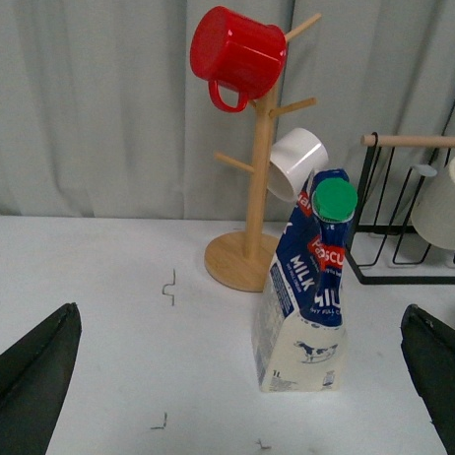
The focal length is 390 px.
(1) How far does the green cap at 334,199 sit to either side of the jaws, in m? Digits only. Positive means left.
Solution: -0.088
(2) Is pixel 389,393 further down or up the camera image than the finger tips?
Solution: down
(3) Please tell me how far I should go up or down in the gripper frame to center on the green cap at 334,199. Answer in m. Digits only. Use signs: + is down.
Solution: 0.054
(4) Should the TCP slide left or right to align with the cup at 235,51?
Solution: right
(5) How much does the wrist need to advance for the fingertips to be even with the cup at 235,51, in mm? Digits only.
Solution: 305
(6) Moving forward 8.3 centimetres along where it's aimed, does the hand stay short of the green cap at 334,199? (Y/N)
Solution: Y
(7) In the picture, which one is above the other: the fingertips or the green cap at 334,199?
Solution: the green cap at 334,199
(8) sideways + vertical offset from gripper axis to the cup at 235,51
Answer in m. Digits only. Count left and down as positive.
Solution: (-0.025, -0.028)
